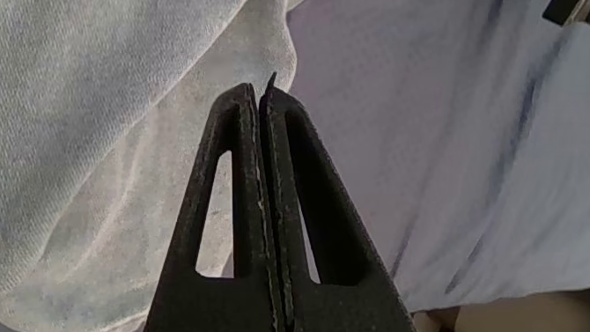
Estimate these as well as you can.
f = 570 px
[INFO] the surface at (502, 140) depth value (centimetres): 52
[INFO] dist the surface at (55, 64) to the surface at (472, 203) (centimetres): 42
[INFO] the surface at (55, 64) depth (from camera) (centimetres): 20
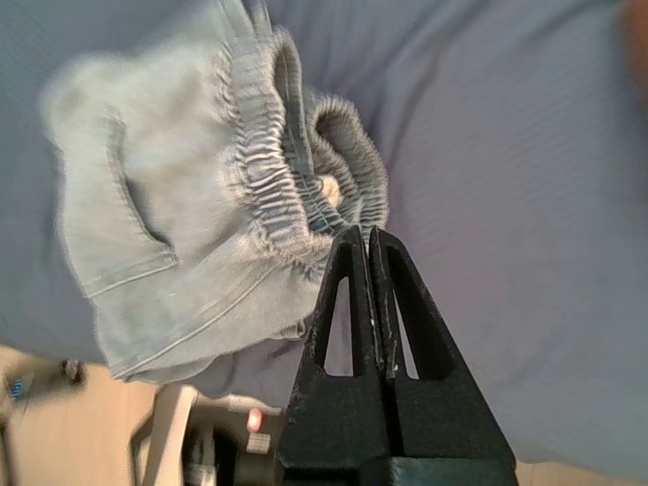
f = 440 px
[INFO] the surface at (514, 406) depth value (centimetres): 30
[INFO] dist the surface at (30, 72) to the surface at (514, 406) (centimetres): 51
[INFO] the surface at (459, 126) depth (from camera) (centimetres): 31
